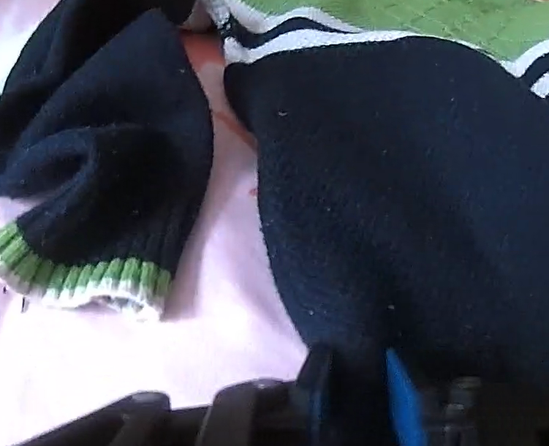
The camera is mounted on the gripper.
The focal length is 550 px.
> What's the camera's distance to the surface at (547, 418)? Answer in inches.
roughly 3.1 in
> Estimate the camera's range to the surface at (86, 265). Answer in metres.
roughly 0.171 m
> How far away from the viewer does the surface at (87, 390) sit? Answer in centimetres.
roughly 14.9 cm
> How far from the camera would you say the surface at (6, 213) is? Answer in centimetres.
roughly 18.8 cm
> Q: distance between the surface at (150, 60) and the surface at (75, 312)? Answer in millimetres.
roughly 98 mm
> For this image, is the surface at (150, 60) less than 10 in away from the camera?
yes
